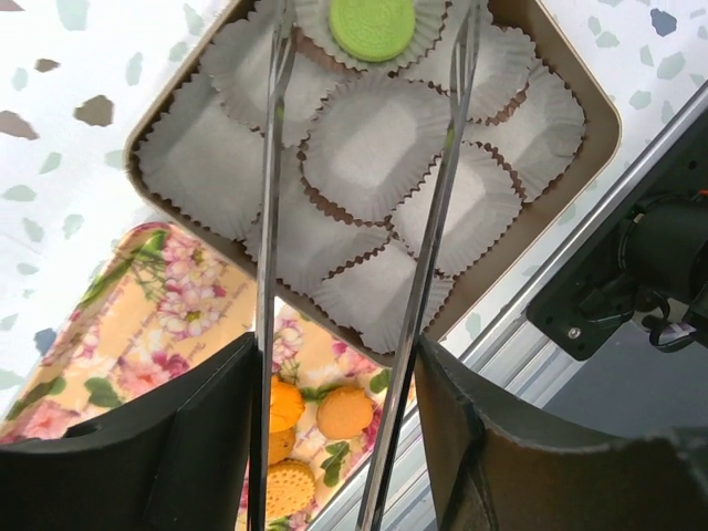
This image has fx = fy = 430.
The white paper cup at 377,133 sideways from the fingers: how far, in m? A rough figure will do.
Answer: 0.02m right
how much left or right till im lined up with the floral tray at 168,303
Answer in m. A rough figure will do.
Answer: 0.11m left
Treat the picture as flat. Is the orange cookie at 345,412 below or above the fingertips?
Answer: below
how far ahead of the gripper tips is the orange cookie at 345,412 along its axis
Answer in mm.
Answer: 43mm
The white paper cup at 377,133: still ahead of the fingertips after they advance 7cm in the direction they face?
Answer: yes
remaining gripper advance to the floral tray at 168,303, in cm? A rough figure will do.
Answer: 8cm
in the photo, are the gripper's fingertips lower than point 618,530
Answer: no
